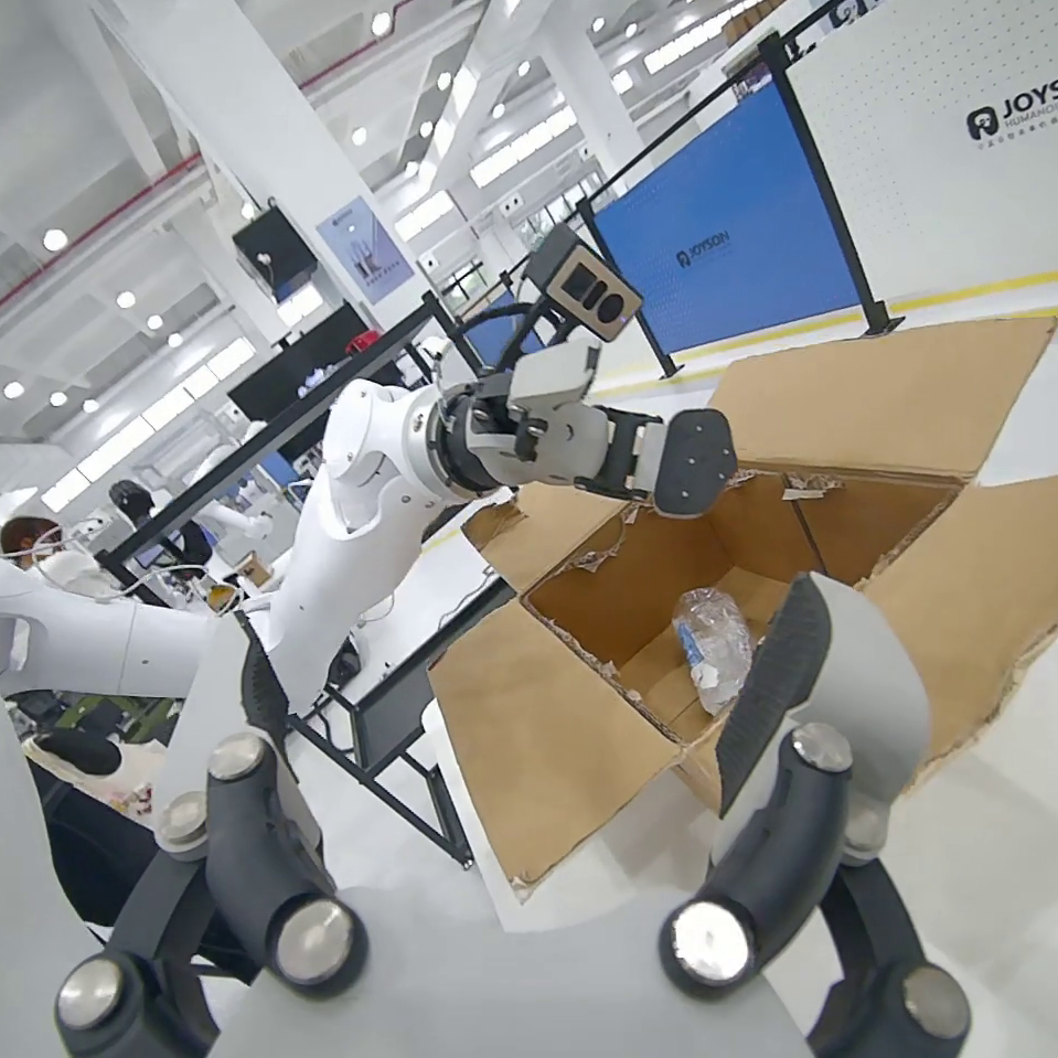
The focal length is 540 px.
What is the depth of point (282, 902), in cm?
6.4
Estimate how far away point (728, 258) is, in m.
2.460
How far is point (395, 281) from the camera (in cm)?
402.5
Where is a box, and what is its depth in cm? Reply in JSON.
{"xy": [609, 737], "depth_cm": 32.6}
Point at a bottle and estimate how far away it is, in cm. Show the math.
Pixel: (714, 649)
Edge pixels: (687, 660), (752, 638)
Size in the image = sqrt((752 - 687)^2 + (660 - 638)^2) = 69 px
True size ≈ 6.7 cm
Depth = focal length * true size / size in the image = 540 * 6.7 / 69 = 52.4 cm
